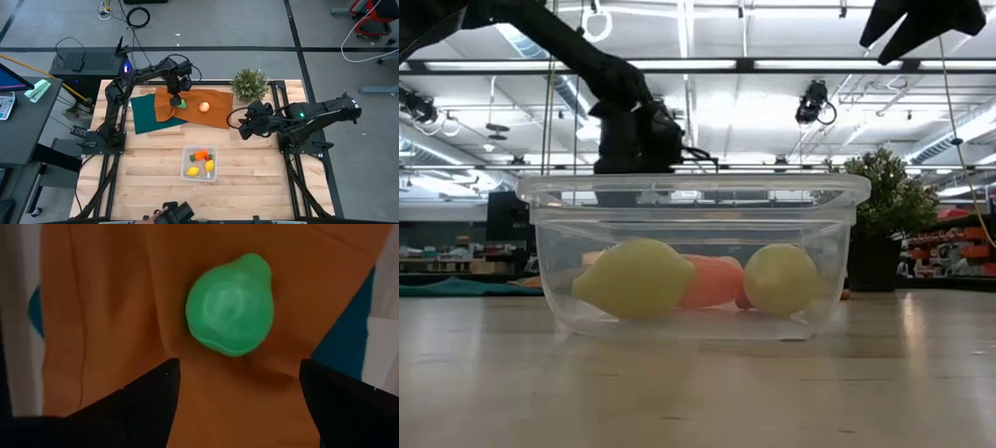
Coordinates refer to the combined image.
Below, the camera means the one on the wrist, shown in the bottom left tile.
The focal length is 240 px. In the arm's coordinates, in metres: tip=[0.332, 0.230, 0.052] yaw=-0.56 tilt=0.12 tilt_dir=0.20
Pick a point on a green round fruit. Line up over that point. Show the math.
Green round fruit: at (229, 306)
Where the gripper would land: (234, 352)
Error right in the picture ≈ -0.004 m
Error up in the picture ≈ 0.027 m
Picture right, in the arm's axes = (cos(yaw), sin(yaw)) = (cos(-0.56), sin(-0.56)) = (0.847, -0.531)
Picture up, in the arm's axes = (-sin(yaw), cos(yaw)) = (0.531, 0.847)
Move = error right · picture right + error up · picture up = -0.004 · (0.847, -0.531) + 0.027 · (0.531, 0.847) = (0.011, 0.025) m
Goal = tip + move = (0.332, 0.230) + (0.011, 0.025) = (0.343, 0.255) m
Length of the move = √(0.011² + 0.025²) = 0.027 m
Lined up already (within 0.02 m)? 0.027 ≥ 0.02, so no
